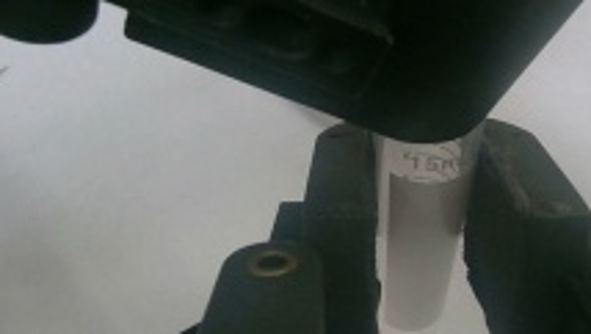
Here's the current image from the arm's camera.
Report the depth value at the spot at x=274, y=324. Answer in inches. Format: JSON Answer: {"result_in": 2.5}
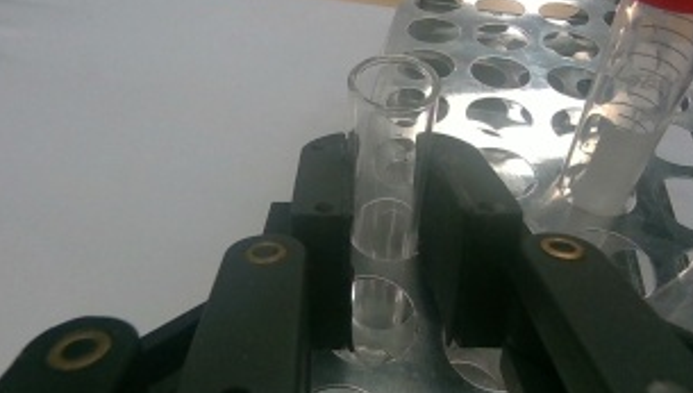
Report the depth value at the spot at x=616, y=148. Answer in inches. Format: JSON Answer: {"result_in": 3.9}
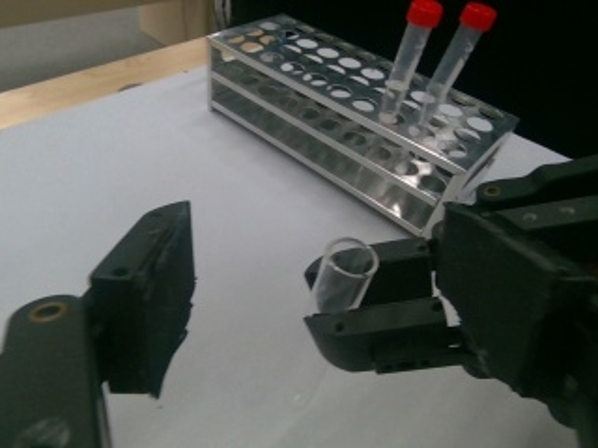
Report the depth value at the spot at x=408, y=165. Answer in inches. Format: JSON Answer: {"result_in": 11.8}
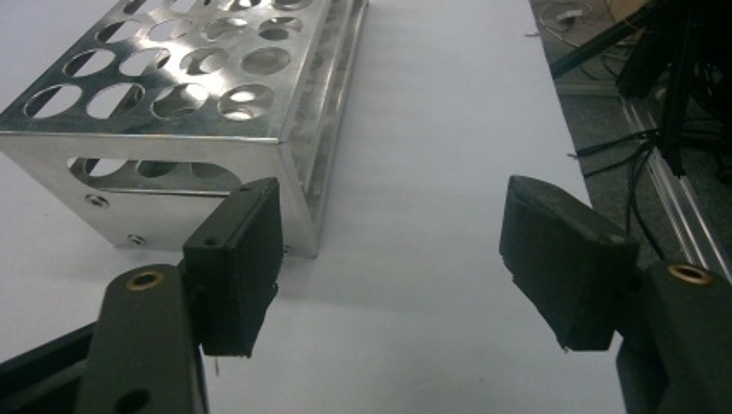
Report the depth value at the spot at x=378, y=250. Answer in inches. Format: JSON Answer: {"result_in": 6.7}
